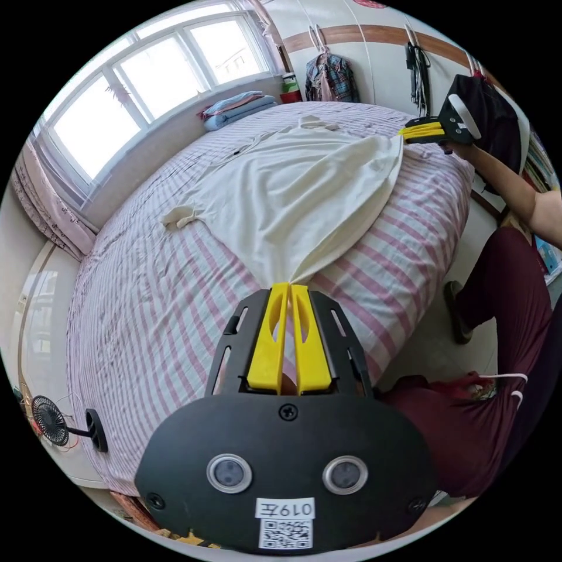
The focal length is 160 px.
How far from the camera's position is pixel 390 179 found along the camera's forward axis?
0.658ft

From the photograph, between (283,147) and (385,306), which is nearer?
(385,306)

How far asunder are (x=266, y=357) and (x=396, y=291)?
5.95 inches

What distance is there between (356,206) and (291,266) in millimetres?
122

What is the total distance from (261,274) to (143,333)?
0.254 m

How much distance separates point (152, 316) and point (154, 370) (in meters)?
0.099

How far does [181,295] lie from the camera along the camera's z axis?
0.238 meters

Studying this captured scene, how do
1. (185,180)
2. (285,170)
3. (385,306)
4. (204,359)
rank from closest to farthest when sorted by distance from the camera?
(385,306)
(204,359)
(285,170)
(185,180)

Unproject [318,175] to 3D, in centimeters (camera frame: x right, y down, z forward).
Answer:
(6.1, -18.5, 24.3)

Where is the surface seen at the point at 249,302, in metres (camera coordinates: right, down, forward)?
(-0.021, 0.012, 0.102)

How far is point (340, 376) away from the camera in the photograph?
61 mm

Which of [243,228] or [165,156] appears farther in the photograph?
[165,156]

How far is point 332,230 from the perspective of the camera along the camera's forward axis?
180 millimetres

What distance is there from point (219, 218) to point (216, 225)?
1.9 centimetres

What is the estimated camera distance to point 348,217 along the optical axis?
0.603ft

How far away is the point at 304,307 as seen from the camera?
0.100 m

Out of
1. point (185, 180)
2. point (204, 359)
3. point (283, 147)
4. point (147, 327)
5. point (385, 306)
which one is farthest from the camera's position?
point (185, 180)

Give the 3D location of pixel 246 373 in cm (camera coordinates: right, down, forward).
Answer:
(-1.6, 3.8, 6.4)

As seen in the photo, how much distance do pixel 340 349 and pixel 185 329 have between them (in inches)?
8.59

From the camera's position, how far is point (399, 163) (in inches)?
8.15

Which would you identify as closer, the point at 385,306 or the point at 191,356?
the point at 385,306

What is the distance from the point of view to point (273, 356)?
0.072 meters

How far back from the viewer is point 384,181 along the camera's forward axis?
0.648ft
